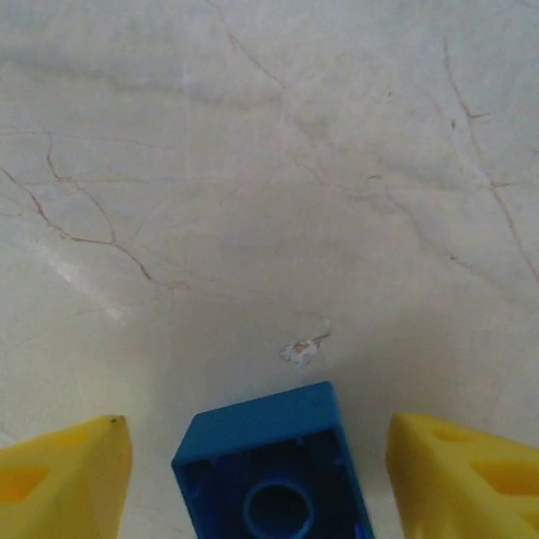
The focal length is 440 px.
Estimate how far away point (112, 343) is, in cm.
10.2
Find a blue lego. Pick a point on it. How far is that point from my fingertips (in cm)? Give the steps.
Where the fingertips would meet: pixel (257, 437), depth ≈ 9.3 cm
Blue lego: pixel (273, 472), depth ≈ 8.2 cm
Ahead = object depth - fingertip depth = 8.2 - 9.3 = -1.1 cm
Right of the fingertips ≈ 0.3 cm
Down from the fingertips ≈ 0.3 cm
Distance = √(ahead² + right² + down²) = √((-1.1)² + 0.3² + 0.3²) = 1.2 cm
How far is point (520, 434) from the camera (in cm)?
9.6
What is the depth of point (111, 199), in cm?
9.8
